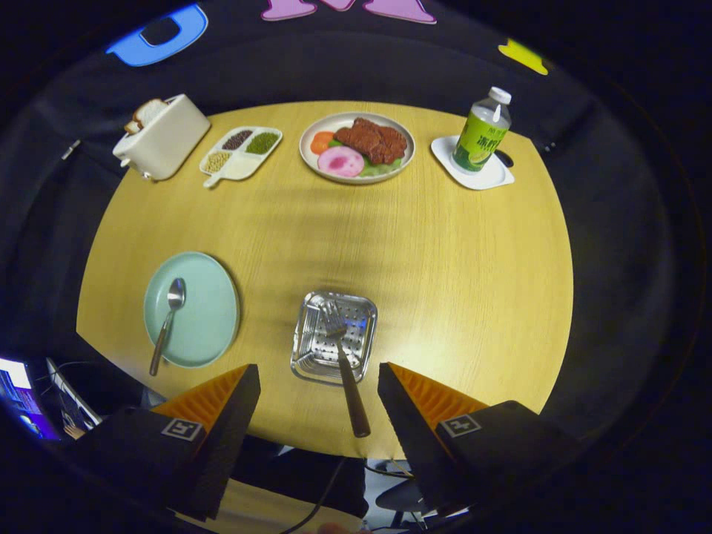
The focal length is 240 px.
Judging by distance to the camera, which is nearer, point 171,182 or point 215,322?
point 215,322

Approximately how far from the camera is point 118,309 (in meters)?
0.328

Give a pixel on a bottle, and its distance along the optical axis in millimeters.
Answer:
(482,133), 263 millimeters

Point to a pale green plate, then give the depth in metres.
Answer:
(203, 311), 0.324 metres

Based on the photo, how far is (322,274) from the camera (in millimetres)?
338

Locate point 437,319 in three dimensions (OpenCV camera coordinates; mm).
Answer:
(114, 80, 313)

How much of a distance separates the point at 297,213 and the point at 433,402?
34.7 centimetres

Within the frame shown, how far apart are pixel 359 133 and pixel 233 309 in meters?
0.399

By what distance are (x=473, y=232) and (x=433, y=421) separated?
1.096ft

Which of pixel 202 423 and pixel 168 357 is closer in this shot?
pixel 202 423

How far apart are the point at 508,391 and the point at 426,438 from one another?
32.6 cm

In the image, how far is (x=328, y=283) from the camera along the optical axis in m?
0.334

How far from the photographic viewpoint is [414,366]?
0.297 metres

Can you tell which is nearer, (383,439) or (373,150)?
(383,439)

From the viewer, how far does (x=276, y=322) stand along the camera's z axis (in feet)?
1.055

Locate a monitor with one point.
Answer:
(15,390)

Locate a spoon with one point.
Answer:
(167,322)

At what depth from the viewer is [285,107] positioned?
0.469 metres

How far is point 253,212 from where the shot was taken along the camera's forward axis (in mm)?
374

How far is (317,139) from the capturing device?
1.320 feet

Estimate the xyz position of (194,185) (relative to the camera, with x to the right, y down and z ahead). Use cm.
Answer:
(-33.2, -20.7, 40.4)

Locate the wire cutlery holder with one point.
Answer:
[359, 340]
